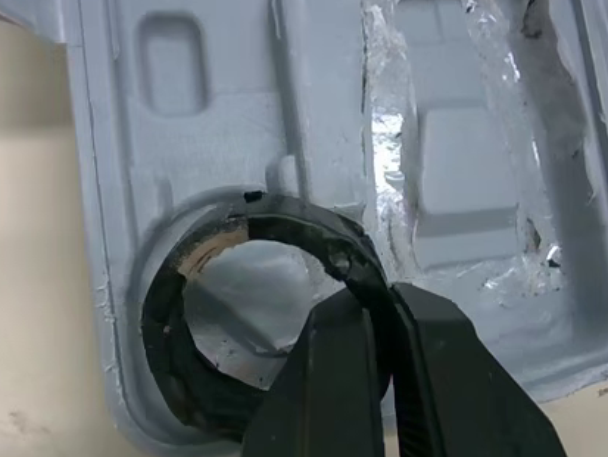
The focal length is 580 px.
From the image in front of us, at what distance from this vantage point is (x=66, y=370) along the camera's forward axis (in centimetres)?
12.7

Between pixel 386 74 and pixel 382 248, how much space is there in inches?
1.70

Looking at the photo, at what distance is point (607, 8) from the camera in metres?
0.144

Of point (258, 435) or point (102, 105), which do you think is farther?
point (102, 105)

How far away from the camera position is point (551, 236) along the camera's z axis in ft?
0.469

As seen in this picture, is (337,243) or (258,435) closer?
(258,435)

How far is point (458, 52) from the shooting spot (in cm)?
14.7

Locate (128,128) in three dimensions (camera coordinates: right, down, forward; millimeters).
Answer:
(-38, -21, 127)

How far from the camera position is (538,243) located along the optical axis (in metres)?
0.142

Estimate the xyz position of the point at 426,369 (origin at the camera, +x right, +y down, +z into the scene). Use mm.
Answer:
(15, 18, 71)

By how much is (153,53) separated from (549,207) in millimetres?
102

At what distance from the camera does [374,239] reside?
135mm

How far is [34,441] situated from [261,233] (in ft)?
0.252

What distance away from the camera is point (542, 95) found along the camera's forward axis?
14.7cm

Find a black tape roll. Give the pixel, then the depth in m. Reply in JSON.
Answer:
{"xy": [181, 345], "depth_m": 0.097}

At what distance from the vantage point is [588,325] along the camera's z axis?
13.6 cm

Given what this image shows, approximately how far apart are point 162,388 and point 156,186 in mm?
46

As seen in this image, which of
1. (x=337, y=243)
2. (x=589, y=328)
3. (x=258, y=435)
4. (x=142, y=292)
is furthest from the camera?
(x=589, y=328)
